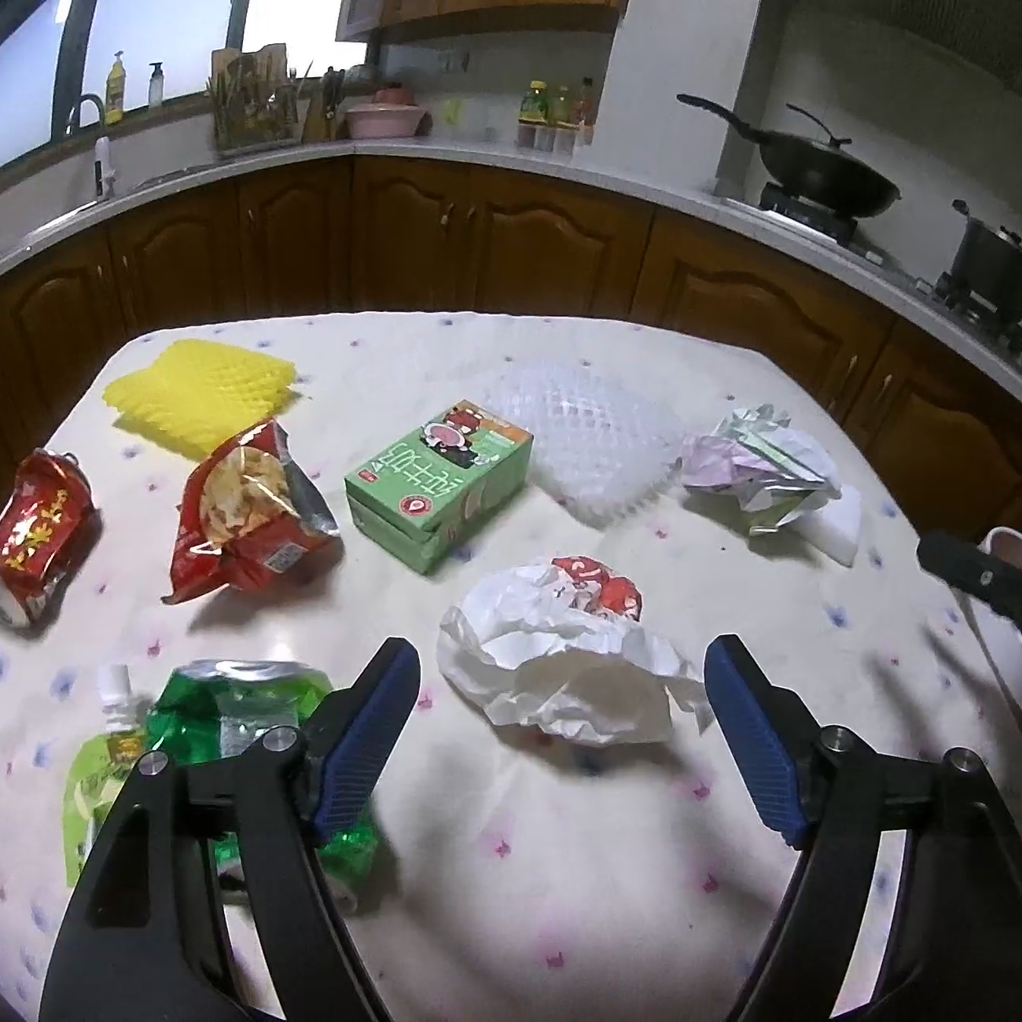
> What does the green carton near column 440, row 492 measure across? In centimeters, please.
around 5.7 centimeters
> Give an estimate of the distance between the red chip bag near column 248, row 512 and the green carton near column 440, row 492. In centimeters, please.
around 8.3 centimeters
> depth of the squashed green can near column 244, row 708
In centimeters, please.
around 12.0 centimeters
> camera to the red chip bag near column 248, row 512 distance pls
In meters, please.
around 0.160 meters
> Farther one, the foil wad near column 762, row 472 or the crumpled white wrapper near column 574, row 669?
the foil wad
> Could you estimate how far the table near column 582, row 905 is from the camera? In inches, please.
around 4.9 inches
